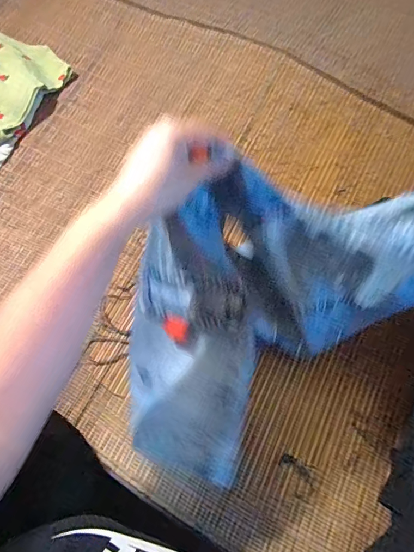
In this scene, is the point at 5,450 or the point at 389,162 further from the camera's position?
the point at 389,162

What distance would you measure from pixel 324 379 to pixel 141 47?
0.683 m

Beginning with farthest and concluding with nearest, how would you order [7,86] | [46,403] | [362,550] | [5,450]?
[7,86] → [362,550] → [46,403] → [5,450]

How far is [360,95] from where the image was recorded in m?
0.715

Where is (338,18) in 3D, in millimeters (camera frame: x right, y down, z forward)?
(270, -535, 822)

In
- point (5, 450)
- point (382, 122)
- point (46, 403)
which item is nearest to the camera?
point (5, 450)

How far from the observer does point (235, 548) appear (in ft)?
1.552

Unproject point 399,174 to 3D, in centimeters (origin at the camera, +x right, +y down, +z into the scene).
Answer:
(33.1, -17.7, 69.8)

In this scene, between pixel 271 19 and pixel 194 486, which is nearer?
pixel 194 486

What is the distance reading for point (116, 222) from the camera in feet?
1.061

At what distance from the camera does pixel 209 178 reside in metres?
0.351

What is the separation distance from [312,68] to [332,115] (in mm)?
96

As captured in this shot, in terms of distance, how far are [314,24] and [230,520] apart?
901mm

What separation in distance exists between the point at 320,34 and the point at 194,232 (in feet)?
2.135

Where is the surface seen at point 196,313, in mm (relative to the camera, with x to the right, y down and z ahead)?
(-13, 42, 429)

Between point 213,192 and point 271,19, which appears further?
point 271,19

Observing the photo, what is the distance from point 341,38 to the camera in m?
0.792

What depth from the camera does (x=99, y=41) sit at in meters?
0.741

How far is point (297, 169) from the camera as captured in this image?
2.244ft

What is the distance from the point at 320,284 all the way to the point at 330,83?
0.480m

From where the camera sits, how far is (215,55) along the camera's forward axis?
0.730 metres

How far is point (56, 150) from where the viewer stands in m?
0.660

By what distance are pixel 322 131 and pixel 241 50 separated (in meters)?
0.218
